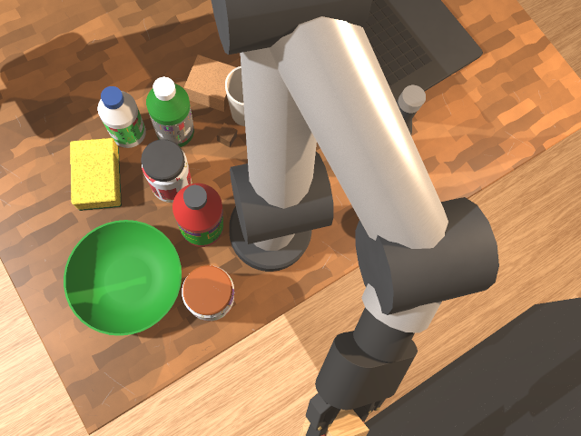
**Question:** Need depth of the spot at (25, 268) from the camera. (in centimeters)
**Answer:** 75.9

**Question:** The bowl at (122, 277) from the spot at (301, 273), distance? (in centimeters)
**Answer:** 27.7

**Question:** please estimate depth for the bottle at (171, 112)
(in centimeters)
**Answer:** 72.8

**Question:** Between the cube at (227, 134) and the sponge at (95, 174), how far is it? (in centimeters)
**Answer:** 21.5

**Question:** ok so the spot at (335, 382) and the bowl at (122, 277), which one is further away from the camera in this shot
**Answer:** bowl at (122, 277)

**Question:** At what distance from the camera does the cube at (227, 134) appear? (in centimeters)
**Answer:** 82.4

**Question:** Order the spot at (369, 29) and the sponge at (95, 174) by distance to the camera: which is closest?
**Answer:** sponge at (95, 174)

